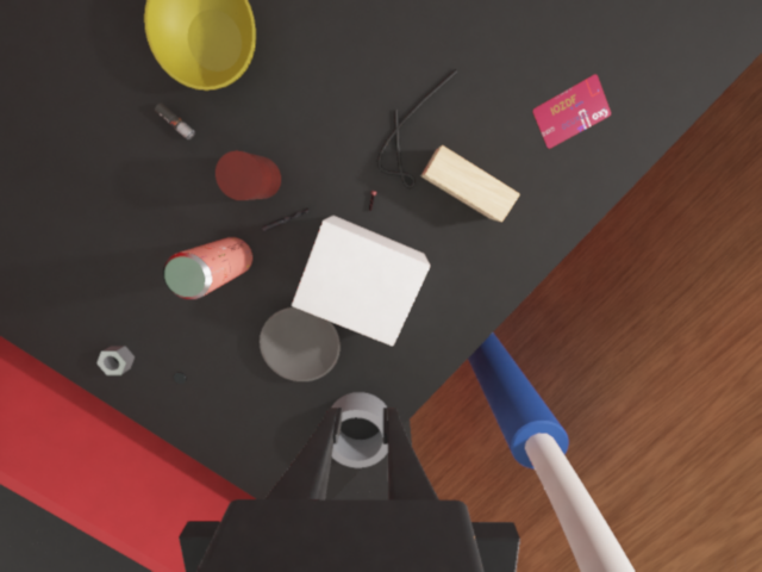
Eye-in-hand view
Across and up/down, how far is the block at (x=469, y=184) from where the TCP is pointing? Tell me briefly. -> Approximately 4.5 inches to the right and 4.0 inches up.
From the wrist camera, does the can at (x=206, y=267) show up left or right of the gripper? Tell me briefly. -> Left.
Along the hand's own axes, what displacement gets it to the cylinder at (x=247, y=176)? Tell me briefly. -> Move the gripper 5.9 inches to the left, 4.3 inches up and 11.6 inches forward.
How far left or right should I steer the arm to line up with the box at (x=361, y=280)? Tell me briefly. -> Just about 0.7 inches to the left.
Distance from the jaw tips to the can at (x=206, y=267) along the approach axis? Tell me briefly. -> Approximately 9.4 inches.
